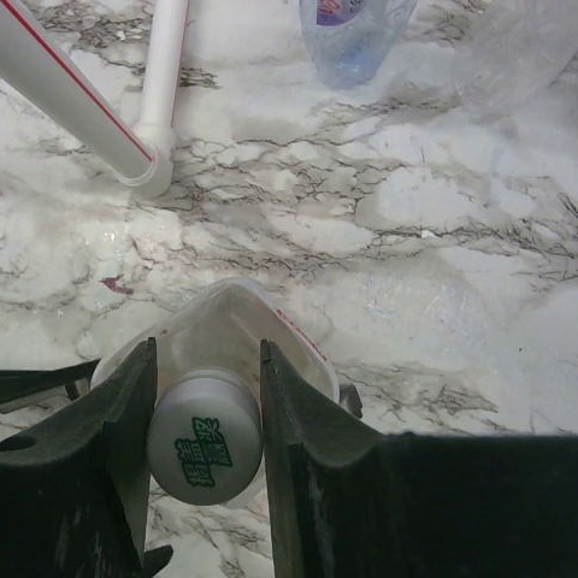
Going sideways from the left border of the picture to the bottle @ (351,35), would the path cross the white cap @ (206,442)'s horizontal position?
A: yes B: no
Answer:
A
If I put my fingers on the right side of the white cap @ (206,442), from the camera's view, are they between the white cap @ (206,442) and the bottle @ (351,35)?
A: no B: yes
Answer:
B
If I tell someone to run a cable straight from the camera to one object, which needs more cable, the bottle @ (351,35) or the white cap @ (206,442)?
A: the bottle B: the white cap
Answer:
A
